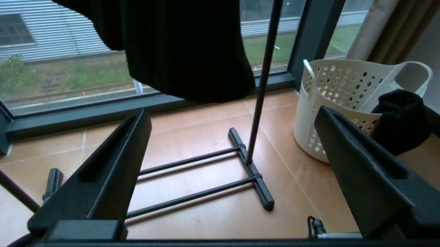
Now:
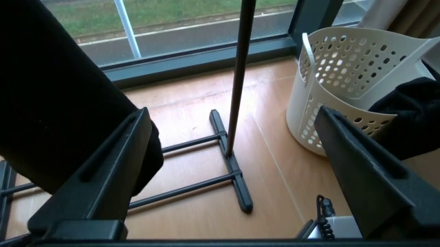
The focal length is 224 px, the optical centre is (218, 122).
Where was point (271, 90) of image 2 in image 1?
[277, 114]
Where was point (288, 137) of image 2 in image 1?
[297, 150]
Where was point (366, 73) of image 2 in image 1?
[355, 95]
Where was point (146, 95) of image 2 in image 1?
[169, 119]
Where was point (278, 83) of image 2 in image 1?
[283, 108]
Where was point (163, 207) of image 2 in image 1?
[194, 207]
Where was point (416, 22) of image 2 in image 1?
[388, 56]
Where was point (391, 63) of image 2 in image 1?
[373, 85]
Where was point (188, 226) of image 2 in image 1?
[218, 222]
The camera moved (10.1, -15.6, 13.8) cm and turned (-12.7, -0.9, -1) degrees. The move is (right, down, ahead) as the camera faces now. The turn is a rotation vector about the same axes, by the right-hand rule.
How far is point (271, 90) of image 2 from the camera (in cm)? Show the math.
In image 1: (277, 114)
Lens distortion: small
With the camera's turn undone = (277, 114) rotated by (12.7, 0.9, 1) degrees = (283, 64)
Parallax in y = 64 − 90 = -26 px
Pixels from centre = 64 − 122 = -58 px
Depth = (focal length × move down − pixels from centre × move ahead) / parallax = (224 × (-15.6) − (-58) × 13.8) / (-26) = (-3494.4 − (-800.4)) / (-26) = -2694 / (-26) = 103.6 cm
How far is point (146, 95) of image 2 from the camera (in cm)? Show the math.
In image 1: (169, 119)
Lens distortion: small
With the camera's turn undone = (169, 119) rotated by (12.7, 0.9, 1) degrees = (172, 68)
Parallax in y = 68 − 95 = -27 px
Pixels from centre = 68 − 122 = -54 px
Depth = (focal length × move down − pixels from centre × move ahead) / parallax = (224 × (-15.6) − (-54) × 13.8) / (-27) = (-3494.4 − (-745.2)) / (-27) = -2749.2 / (-27) = 101.8 cm
